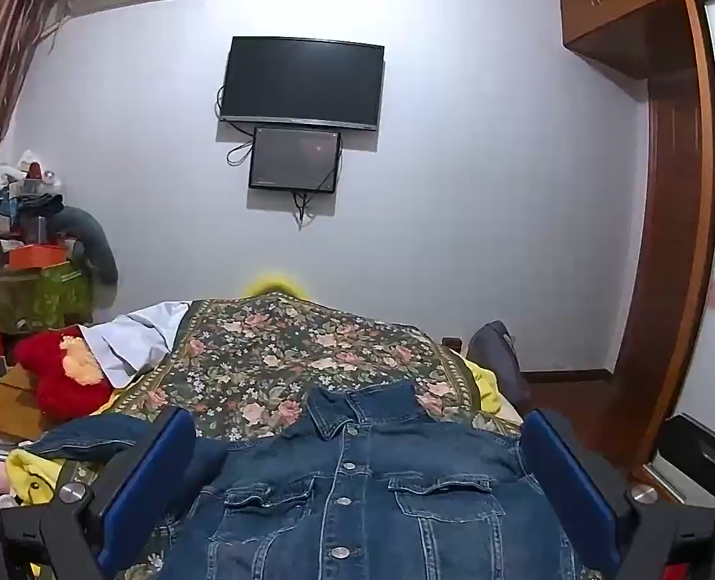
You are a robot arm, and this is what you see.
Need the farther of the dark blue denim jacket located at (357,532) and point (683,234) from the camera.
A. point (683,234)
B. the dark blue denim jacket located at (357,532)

A.

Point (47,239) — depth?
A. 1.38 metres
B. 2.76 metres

A.

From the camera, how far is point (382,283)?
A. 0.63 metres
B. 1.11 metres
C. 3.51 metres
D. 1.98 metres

D.

